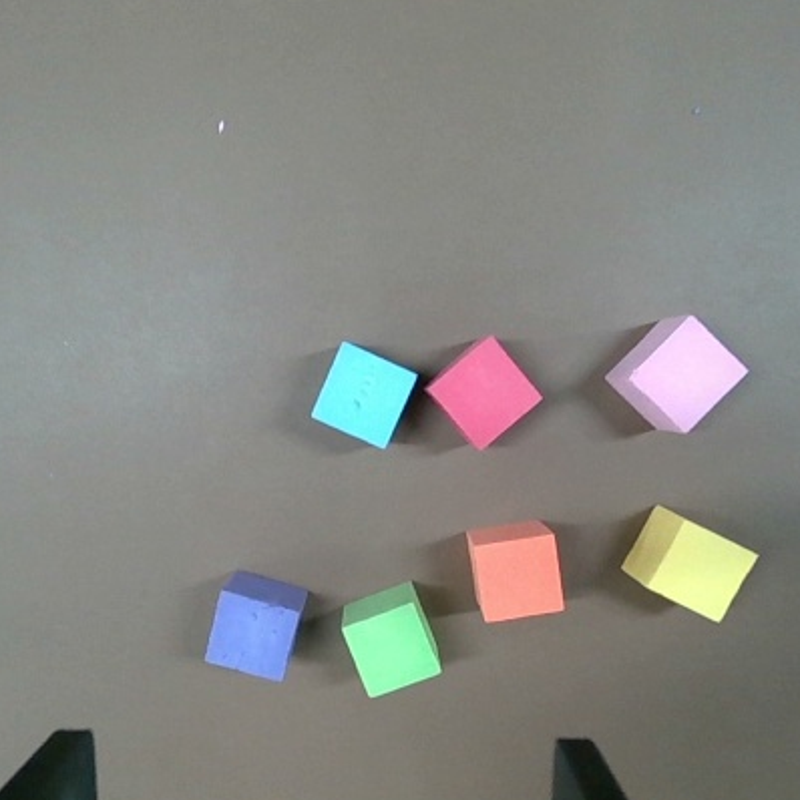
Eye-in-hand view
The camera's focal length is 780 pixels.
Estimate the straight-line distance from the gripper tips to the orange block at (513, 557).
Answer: 43 centimetres
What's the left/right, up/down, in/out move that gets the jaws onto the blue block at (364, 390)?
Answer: right: 0 centimetres / up: 9 centimetres / forward: 41 centimetres
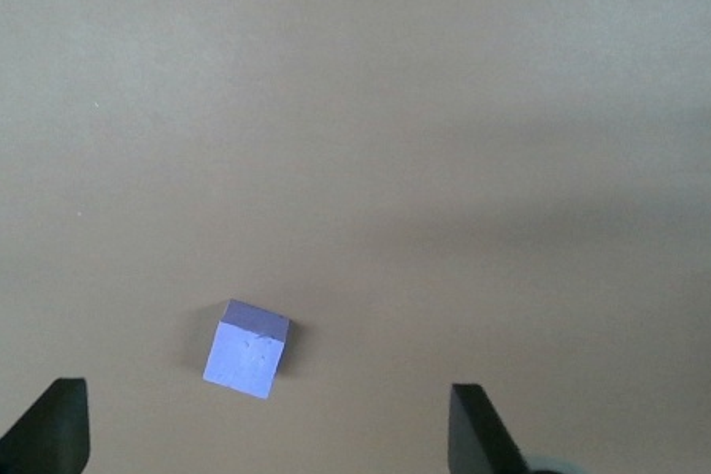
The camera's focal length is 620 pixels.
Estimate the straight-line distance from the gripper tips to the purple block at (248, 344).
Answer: 40 centimetres
